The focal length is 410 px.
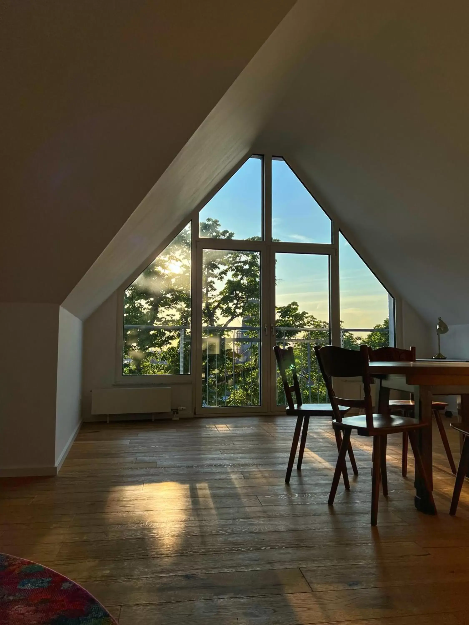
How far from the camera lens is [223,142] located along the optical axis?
332cm

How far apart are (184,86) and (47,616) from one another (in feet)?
6.30

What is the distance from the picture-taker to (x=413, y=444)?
2184mm

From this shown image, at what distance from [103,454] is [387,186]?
3.74 metres

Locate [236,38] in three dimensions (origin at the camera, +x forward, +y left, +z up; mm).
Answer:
(1729, -9, 1151)

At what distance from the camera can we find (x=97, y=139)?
188 centimetres

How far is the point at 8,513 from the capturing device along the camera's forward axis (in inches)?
82.0

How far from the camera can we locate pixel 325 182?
17.0ft

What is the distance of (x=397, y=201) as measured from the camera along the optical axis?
4.35 metres

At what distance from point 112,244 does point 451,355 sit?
15.2ft

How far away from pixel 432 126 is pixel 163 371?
146 inches

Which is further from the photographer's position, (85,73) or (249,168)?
(249,168)

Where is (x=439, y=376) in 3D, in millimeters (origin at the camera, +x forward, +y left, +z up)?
(2119, -1056, -332)

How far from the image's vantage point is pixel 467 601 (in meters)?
1.36

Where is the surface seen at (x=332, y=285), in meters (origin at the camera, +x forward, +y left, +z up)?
(5.53, -1.32, 0.36)

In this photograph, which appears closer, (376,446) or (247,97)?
(376,446)

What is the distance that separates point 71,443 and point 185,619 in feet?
8.57

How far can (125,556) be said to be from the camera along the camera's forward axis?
1.65 meters

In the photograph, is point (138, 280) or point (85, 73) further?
point (138, 280)

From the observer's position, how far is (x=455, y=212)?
12.6 feet

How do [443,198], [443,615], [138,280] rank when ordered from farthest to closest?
[138,280] → [443,198] → [443,615]

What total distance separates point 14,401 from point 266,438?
2123mm

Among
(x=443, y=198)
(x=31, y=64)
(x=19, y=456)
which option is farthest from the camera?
(x=443, y=198)
